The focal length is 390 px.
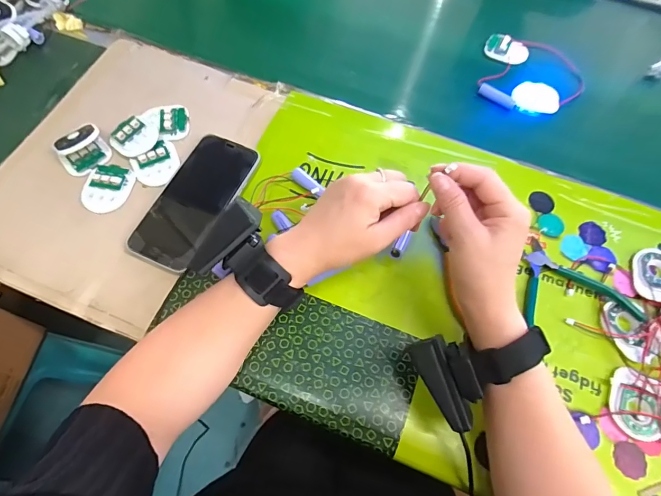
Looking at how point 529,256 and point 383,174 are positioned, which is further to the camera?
point 529,256

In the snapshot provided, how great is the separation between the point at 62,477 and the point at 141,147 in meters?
0.328

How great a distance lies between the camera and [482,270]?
0.283m

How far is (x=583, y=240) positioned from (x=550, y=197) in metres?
0.058

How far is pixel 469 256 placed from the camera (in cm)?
28.6

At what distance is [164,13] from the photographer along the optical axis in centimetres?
105.7

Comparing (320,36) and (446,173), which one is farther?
(320,36)

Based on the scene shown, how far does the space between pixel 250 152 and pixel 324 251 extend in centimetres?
19.2

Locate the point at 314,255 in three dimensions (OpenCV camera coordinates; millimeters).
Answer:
(-12, 6, 311)

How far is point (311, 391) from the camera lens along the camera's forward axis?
0.345 m

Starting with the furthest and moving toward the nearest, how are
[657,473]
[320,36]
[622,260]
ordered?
[320,36] → [622,260] → [657,473]

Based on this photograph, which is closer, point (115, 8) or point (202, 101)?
point (202, 101)

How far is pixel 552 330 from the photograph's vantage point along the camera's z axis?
1.231 ft

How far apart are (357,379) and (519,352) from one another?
0.139 metres

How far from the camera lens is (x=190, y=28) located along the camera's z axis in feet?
3.575

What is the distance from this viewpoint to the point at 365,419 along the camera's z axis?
33.9 cm

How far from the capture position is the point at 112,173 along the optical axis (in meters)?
0.433

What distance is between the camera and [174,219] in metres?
0.408

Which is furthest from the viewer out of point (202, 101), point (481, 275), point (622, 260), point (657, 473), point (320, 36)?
point (320, 36)

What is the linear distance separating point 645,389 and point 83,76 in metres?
0.704

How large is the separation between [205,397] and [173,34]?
3.664ft

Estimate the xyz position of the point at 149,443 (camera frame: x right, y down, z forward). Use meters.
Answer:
(-0.143, 0.155, 0.308)

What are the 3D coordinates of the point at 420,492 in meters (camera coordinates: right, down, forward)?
(0.106, 0.287, 0.456)
